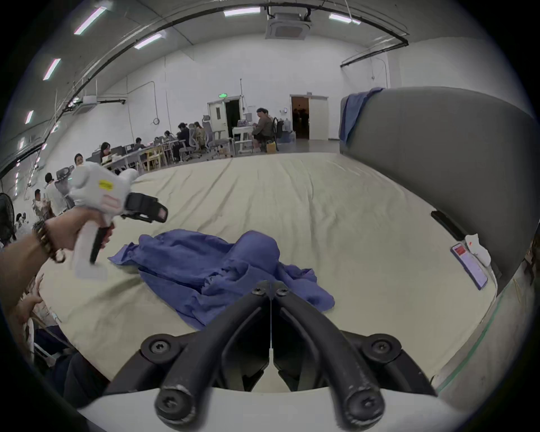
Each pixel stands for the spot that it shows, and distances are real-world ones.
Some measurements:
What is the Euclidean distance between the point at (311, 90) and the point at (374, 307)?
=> 7.651 meters
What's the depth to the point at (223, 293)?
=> 0.208 meters
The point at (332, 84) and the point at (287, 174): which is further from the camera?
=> the point at (332, 84)
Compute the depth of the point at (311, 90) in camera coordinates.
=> 5.289 meters
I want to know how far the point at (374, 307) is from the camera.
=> 0.199 meters
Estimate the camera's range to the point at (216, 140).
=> 3.571 meters
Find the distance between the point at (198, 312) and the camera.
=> 0.194 meters
